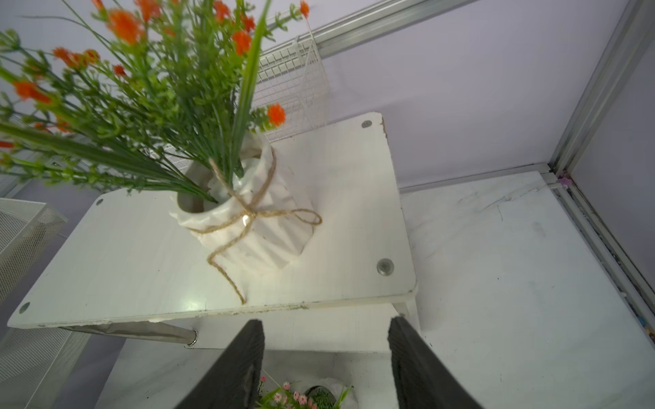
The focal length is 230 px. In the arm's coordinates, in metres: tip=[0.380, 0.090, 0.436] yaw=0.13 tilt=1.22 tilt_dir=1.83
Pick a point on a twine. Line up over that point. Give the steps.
Twine: at (249, 212)
Going straight down, the gripper lands at: (408, 401)
Gap right in the picture ≈ -0.049 m
Gap up in the picture ≈ 0.067 m
Picture right, in the arm's axes = (cos(yaw), sin(yaw)) = (cos(0.13), sin(0.13)) = (0.992, 0.130)
Picture up, in the arm's axes = (-sin(yaw), cos(yaw)) = (-0.130, 0.992)
Move = gap right * picture right + gap up * picture up = -0.049 * (0.992, 0.130) + 0.067 * (-0.130, 0.992) = (-0.057, 0.060) m
Target = tip + move = (0.380, 0.090) + (-0.057, 0.060) = (0.323, 0.150) m
Length of the move = sqrt((-0.057)^2 + 0.060^2) = 0.083 m
Already lined up (within 0.02 m)? 0.083 >= 0.02, so no
